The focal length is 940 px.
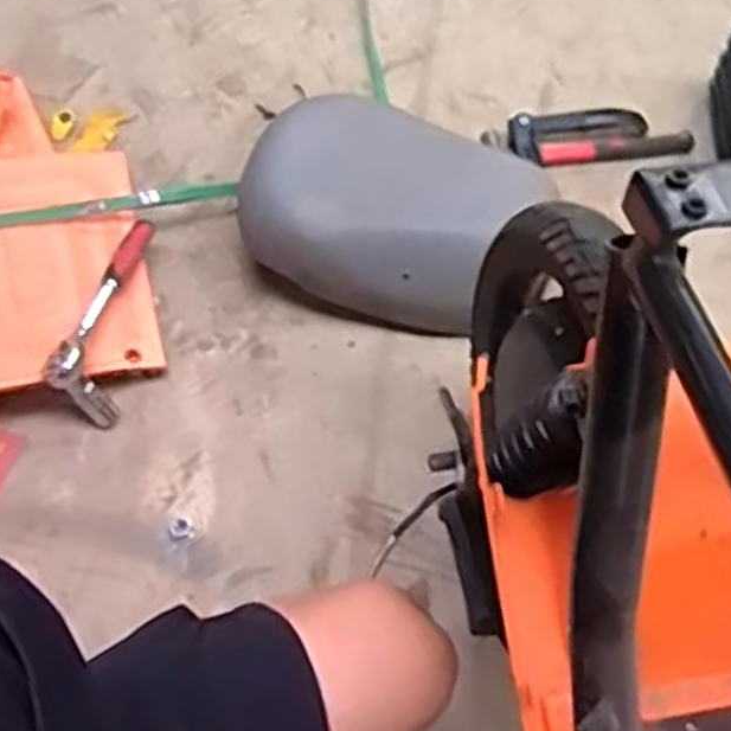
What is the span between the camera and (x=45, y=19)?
135.2 centimetres

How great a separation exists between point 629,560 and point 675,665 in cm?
22.7

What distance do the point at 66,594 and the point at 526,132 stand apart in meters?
0.799

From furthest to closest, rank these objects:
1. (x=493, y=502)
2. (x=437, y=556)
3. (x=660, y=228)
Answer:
(x=437, y=556) → (x=493, y=502) → (x=660, y=228)

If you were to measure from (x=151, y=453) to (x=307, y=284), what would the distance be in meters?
0.253

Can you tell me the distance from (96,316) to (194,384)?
128 millimetres

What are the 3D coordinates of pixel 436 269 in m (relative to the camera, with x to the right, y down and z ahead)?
(0.077, -0.106, 1.017)

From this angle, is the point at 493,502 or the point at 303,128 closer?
the point at 493,502

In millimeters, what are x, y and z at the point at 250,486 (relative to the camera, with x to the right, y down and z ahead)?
(-118, 123, 973)

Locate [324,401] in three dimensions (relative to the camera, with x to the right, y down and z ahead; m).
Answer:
(-0.045, 0.037, 1.030)

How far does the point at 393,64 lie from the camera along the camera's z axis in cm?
133.2

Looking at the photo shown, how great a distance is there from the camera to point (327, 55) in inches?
52.55

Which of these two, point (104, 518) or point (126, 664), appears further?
point (104, 518)

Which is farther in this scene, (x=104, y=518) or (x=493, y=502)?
(x=104, y=518)

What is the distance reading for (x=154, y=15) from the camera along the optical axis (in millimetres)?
1359

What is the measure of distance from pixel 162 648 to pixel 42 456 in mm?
454

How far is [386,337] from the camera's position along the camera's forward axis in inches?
42.59

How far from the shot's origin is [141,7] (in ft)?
4.500

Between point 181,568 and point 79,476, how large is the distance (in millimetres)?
144

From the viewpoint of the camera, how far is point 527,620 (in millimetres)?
564

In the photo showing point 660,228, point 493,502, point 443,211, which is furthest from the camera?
point 443,211

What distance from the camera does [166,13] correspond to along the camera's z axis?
1.365 m

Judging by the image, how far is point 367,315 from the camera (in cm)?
107.3
